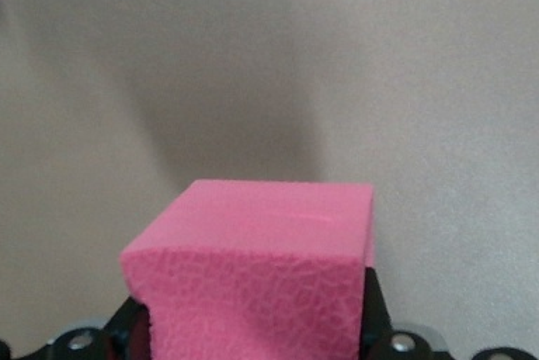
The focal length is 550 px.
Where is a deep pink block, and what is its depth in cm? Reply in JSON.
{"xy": [246, 272], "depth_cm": 12.3}
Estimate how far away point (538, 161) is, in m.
0.234
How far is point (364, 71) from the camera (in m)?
0.236
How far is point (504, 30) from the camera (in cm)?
22.8
